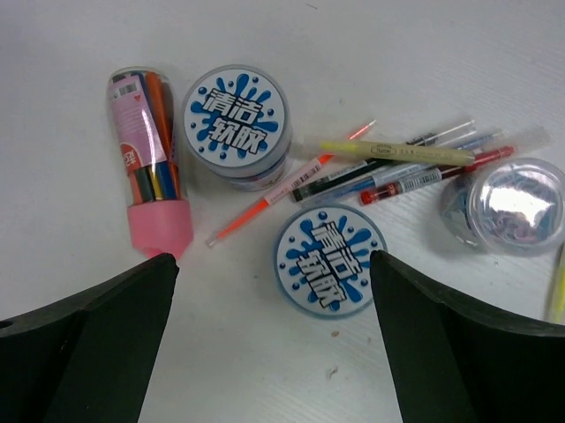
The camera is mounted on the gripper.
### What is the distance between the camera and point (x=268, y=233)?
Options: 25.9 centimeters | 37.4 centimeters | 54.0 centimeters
25.9 centimeters

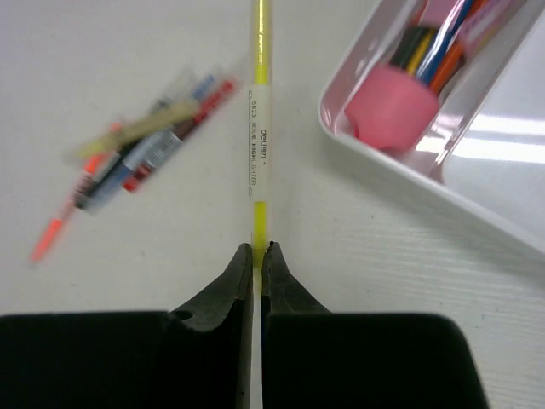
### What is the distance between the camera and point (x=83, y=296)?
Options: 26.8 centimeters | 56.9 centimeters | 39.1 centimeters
26.8 centimeters

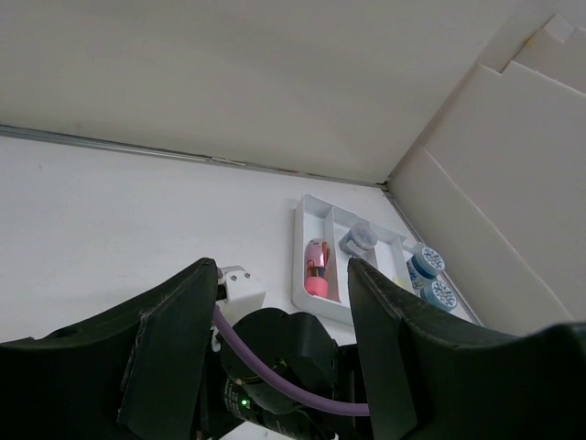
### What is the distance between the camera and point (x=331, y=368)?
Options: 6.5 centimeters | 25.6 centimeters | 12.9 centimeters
25.6 centimeters

